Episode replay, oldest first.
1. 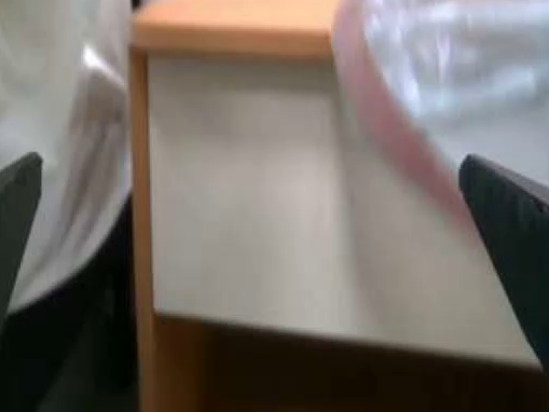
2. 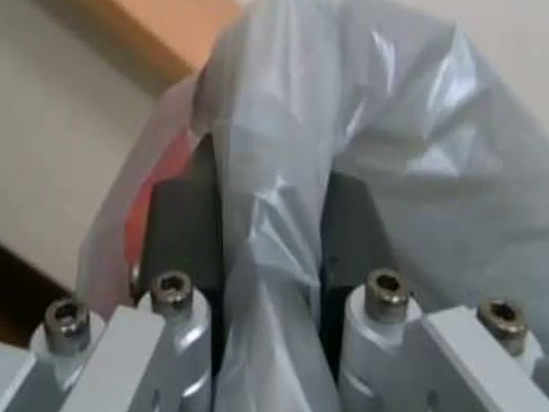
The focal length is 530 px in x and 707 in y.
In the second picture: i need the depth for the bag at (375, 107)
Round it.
5 inches.
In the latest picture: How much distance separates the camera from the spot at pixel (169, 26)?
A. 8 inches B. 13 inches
B
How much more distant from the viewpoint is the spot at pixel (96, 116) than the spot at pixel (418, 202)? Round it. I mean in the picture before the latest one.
3 inches.
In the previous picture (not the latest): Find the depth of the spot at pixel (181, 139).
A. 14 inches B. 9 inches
A
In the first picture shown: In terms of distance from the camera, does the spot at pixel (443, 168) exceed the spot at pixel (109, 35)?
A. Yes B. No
B
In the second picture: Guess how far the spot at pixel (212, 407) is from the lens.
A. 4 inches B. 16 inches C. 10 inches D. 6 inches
A
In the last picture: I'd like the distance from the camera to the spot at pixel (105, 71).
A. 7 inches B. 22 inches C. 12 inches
C
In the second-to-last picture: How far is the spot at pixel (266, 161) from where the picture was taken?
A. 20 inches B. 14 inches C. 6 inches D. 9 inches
B
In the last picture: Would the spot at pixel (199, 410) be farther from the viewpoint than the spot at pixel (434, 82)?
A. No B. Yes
A
